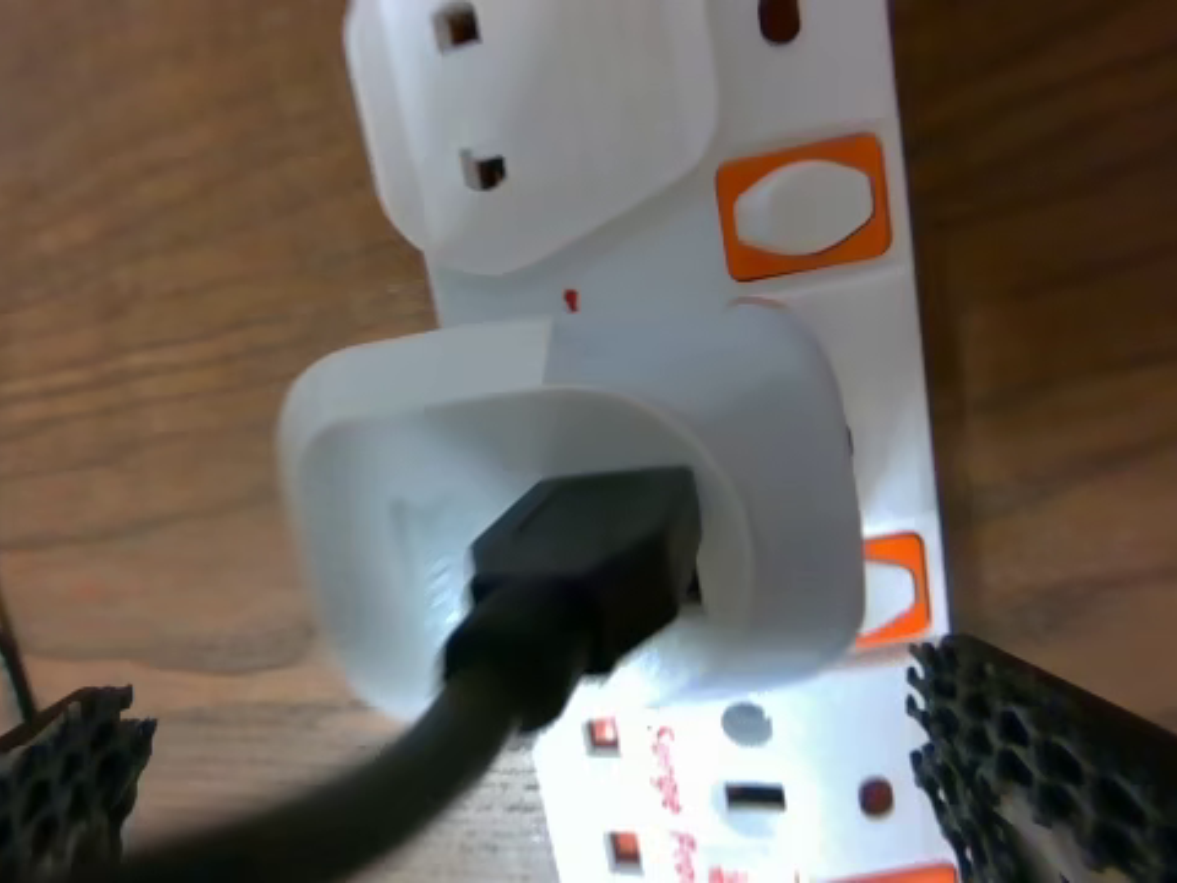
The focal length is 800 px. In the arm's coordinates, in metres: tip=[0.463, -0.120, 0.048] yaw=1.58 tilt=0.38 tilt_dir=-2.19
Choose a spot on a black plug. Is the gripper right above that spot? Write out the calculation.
Black plug: at (592, 553)
Going straight down, the gripper lands at: (590, 562)
Error right in the image ≈ 0.016 m
Error up in the image ≈ 0.034 m
Image right, in the arm's axes = (cos(yaw), sin(yaw)) = (cos(1.58), sin(1.58)) = (-0.009, 1.000)
Image up, in the arm's axes = (-sin(yaw), cos(yaw)) = (-1.000, -0.009)
Move = error right × image right + error up × image up = 0.016 × (-0.009, 1.000) + 0.034 × (-1.000, -0.009) = (-0.034, 0.016) m
Target = tip + move = (0.463, -0.120) + (-0.034, 0.016) = (0.429, -0.104) m
Distance to move = √((-0.034)² + 0.016²) = 0.038 m
Lined up (within 0.02 m)? 0.038 ≥ 0.02, so no
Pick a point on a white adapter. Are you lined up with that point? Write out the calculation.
White adapter: at (405, 540)
Going straight down, the gripper lands at: (590, 562)
Error right in the image ≈ -0.011 m
Error up in the image ≈ 0.022 m
Image right, in the arm's axes = (cos(yaw), sin(yaw)) = (cos(1.58), sin(1.58)) = (-0.009, 1.000)
Image up, in the arm's axes = (-sin(yaw), cos(yaw)) = (-1.000, -0.009)
Move = error right × image right + error up × image up = -0.011 × (-0.009, 1.000) + 0.022 × (-1.000, -0.009) = (-0.022, -0.011) m
Target = tip + move = (0.463, -0.120) + (-0.022, -0.011) = (0.441, -0.131) m
Distance to move = √((-0.022)² + (-0.011)²) = 0.025 m
Lined up (within 0.02 m)? 0.025 ≥ 0.02, so no
